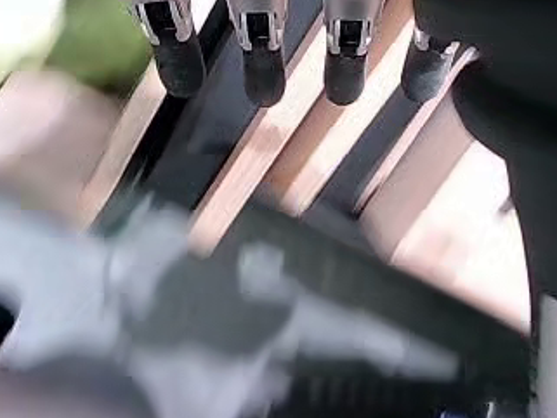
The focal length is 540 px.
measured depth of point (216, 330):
72.3 centimeters
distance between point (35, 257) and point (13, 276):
3.1 centimeters
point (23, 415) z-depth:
63.4 centimeters
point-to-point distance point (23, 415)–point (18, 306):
12.3 centimeters
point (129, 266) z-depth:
69.9 centimeters
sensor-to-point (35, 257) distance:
66.4 centimeters
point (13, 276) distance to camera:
65.2 centimeters
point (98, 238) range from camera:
69.2 centimeters
